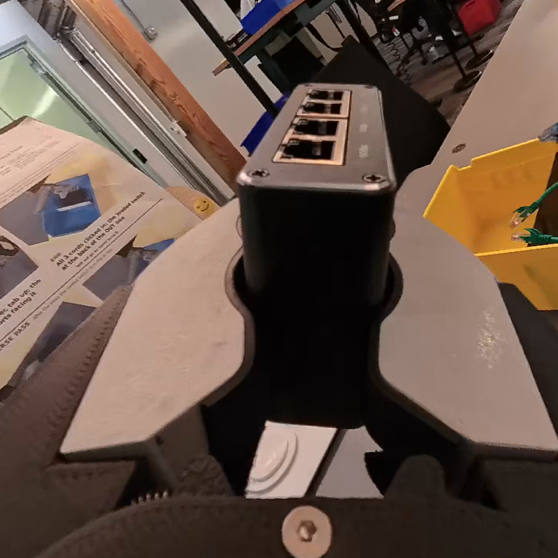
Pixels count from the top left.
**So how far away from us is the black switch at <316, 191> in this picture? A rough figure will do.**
7 centimetres

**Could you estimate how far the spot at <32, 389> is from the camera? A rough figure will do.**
8 centimetres

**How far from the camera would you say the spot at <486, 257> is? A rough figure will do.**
42 centimetres

